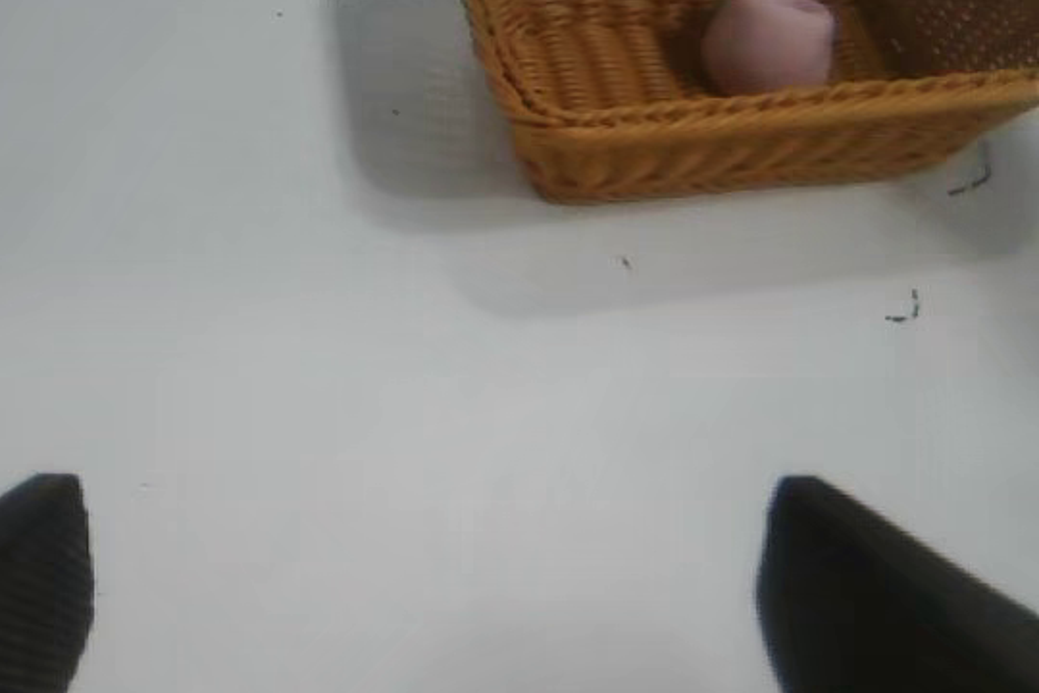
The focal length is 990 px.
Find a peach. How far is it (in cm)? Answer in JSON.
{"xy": [768, 39], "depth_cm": 44.3}
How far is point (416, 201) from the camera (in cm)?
44.0
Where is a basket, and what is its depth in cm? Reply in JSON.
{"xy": [576, 77], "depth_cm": 48.3}
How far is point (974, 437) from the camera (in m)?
0.38
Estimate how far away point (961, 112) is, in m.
0.39
